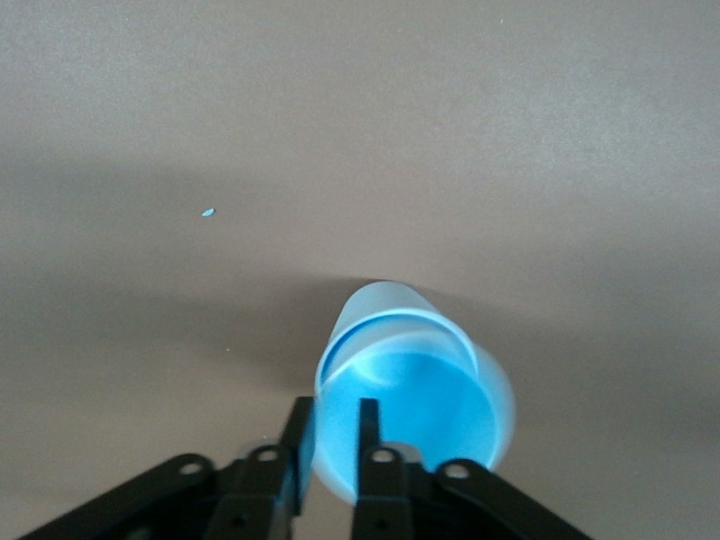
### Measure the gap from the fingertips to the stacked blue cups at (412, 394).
7 cm.

